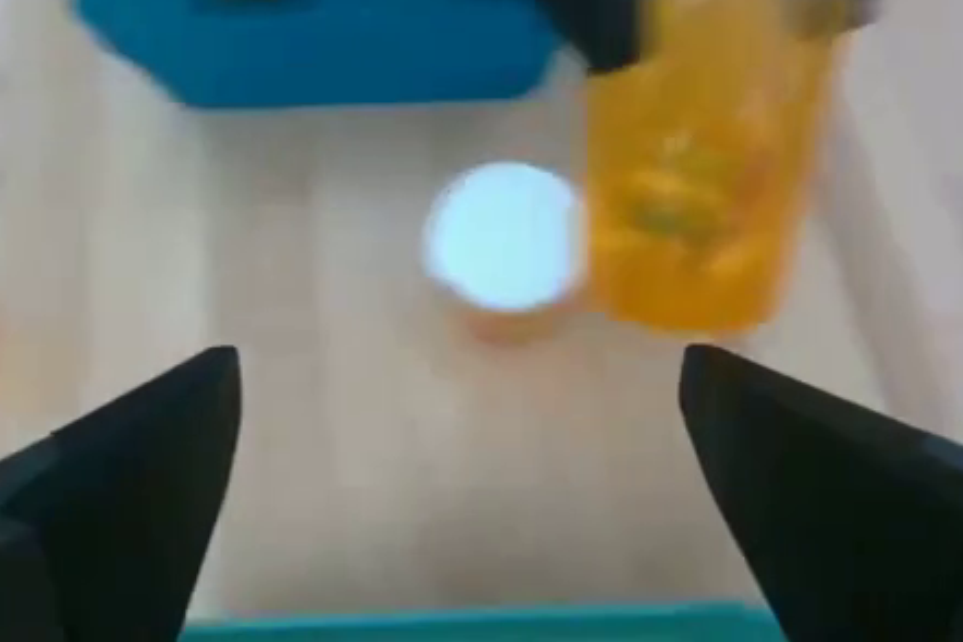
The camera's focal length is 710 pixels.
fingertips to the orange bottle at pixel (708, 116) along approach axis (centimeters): 1
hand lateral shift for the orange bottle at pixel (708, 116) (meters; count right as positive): 0.04
